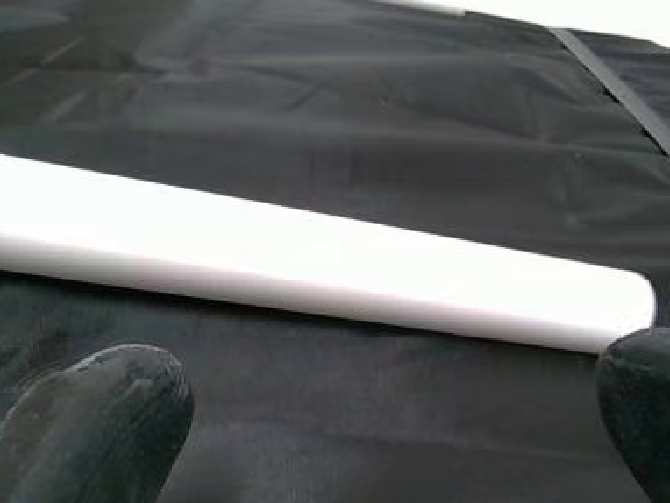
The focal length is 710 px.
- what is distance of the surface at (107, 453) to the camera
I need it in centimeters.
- 7.2cm or so.
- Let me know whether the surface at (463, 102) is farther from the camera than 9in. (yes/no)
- yes
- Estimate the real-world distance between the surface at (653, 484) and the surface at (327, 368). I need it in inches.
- Looks like 4.2in.
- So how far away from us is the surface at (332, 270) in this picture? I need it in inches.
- The camera is 7.4in from the surface at (332, 270).
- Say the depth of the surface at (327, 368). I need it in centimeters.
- 18.7cm, roughly.
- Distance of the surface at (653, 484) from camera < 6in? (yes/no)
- yes
